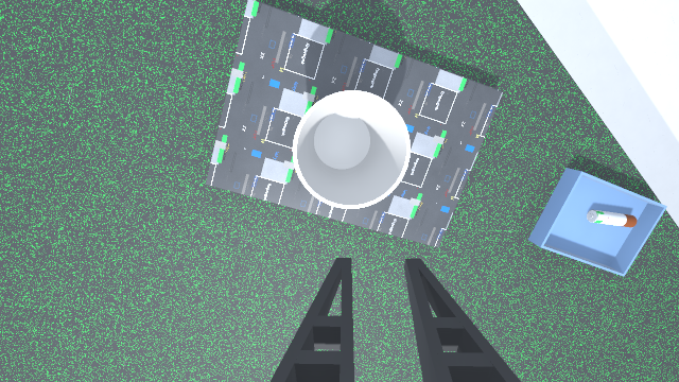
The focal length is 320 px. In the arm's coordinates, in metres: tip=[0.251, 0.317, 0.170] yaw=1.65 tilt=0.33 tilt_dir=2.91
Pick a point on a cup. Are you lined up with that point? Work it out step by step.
Cup: pixel (351, 150)
Spot straight below the gripper: (331, 156)
Error right in the image ≈ 0.019 m
Error up in the image ≈ 0.005 m
Image right, in the arm's axes = (cos(yaw), sin(yaw)) = (cos(1.65), sin(1.65)) = (-0.079, 0.997)
Image up, in the arm's axes = (-sin(yaw), cos(yaw)) = (-0.997, -0.079)
Move = error right × image right + error up × image up = 0.019 × (-0.079, 0.997) + 0.005 × (-0.997, -0.079) = (-0.006, 0.019) m
Target = tip + move = (0.251, 0.317) + (-0.006, 0.019) = (0.245, 0.336) m
Length of the move = √((-0.006)² + 0.019²) = 0.01992 m
Lined up (within 0.02 m)? 0.01992 < 0.02, so yes
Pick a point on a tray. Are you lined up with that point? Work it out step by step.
Tray: pixel (590, 235)
Spot straight below the gripper: (331, 156)
Error right in the image ≈ 0.304 m
Error up in the image ≈ -0.098 m
Image right, in the arm's axes = (cos(yaw), sin(yaw)) = (cos(1.65), sin(1.65)) = (-0.079, 0.997)
Image up, in the arm's axes = (-sin(yaw), cos(yaw)) = (-0.997, -0.079)
Move = error right × image right + error up × image up = 0.304 × (-0.079, 0.997) + (-0.098) × (-0.997, -0.079) = (0.074, 0.311) m
Target = tip + move = (0.251, 0.317) + (0.074, 0.311) = (0.325, 0.628) m
Length of the move = √(0.074² + 0.311²) = 0.320 m
Lined up (within 0.02 m)? 0.320 ≥ 0.02, so no
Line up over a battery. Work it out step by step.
Battery: pixel (611, 219)
Spot straight below the gripper: (331, 156)
Error right in the image ≈ 0.312 m
Error up in the image ≈ -0.074 m
Image right, in the arm's axes = (cos(yaw), sin(yaw)) = (cos(1.65), sin(1.65)) = (-0.079, 0.997)
Image up, in the arm's axes = (-sin(yaw), cos(yaw)) = (-0.997, -0.079)
Move = error right × image right + error up × image up = 0.312 × (-0.079, 0.997) + (-0.074) × (-0.997, -0.079) = (0.049, 0.317) m
Target = tip + move = (0.251, 0.317) + (0.049, 0.317) = (0.300, 0.634) m
Length of the move = √(0.049² + 0.317²) = 0.321 m
Lined up before the move (within 0.02 m)? 0.321 ≥ 0.02, so no
